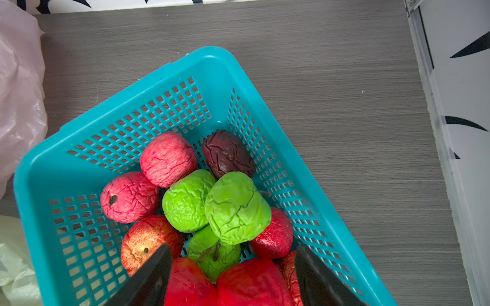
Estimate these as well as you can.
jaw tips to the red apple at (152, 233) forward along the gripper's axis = 7.6 cm
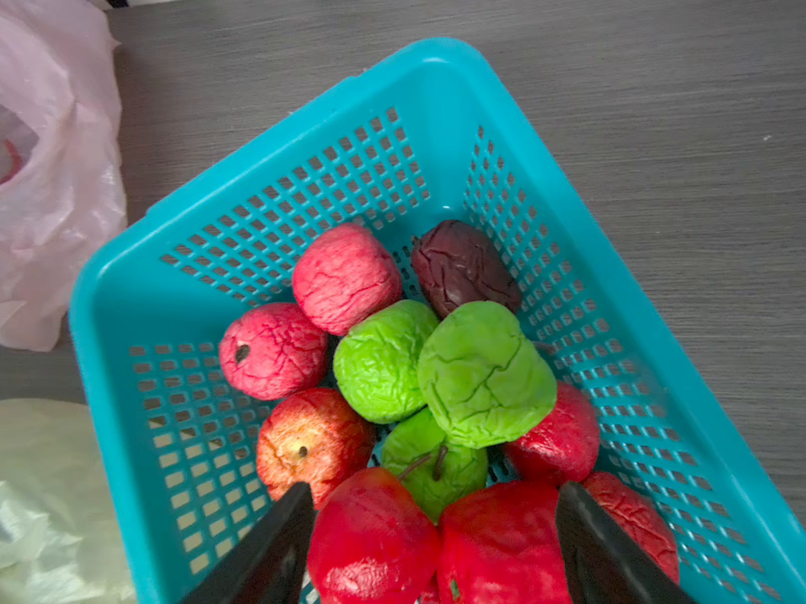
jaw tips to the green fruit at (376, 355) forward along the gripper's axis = 9.7 cm
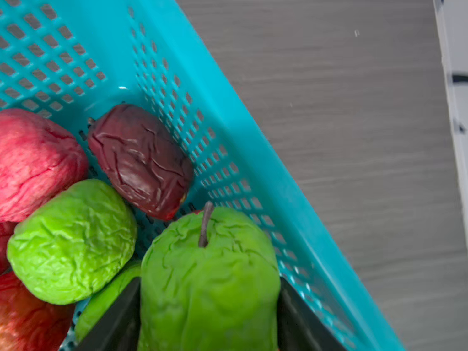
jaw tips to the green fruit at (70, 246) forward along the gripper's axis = 2.6 cm
